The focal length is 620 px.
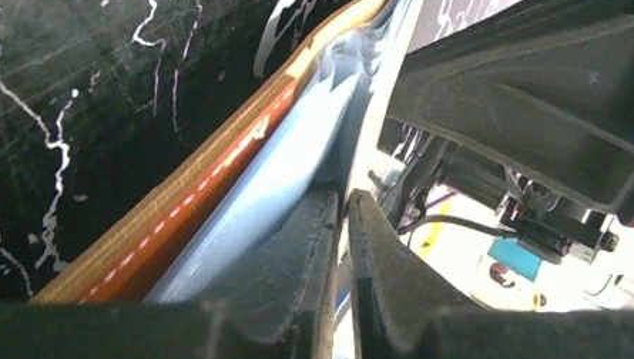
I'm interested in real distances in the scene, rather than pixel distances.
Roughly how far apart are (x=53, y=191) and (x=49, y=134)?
0.01 meters

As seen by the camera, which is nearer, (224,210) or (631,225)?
(224,210)

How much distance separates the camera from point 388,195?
37.8 centimetres

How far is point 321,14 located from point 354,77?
0.02m

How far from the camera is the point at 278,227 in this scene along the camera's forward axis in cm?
12.0

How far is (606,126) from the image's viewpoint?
175 millimetres

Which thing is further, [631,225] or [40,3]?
[631,225]

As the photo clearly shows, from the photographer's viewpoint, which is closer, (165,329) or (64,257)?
(165,329)

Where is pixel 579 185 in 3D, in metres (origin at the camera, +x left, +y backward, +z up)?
(-0.081, -0.187, -0.002)

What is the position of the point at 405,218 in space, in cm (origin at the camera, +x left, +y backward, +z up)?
(-6.2, -43.1, -2.7)

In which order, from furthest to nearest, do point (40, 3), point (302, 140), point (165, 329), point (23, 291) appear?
point (302, 140) > point (23, 291) > point (40, 3) > point (165, 329)

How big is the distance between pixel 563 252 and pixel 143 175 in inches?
16.50

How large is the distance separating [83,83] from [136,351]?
0.177 feet

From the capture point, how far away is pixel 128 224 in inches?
3.51

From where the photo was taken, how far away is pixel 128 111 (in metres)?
0.09

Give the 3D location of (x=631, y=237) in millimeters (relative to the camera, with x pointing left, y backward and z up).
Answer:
(-229, -439, -42)

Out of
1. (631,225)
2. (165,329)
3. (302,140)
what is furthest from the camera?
(631,225)

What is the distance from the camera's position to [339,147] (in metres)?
0.14

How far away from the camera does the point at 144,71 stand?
0.09 meters

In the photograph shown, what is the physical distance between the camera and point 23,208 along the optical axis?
8.2cm

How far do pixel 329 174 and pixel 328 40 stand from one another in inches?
1.26

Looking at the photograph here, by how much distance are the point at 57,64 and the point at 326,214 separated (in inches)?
2.48

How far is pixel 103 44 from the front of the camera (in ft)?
0.26
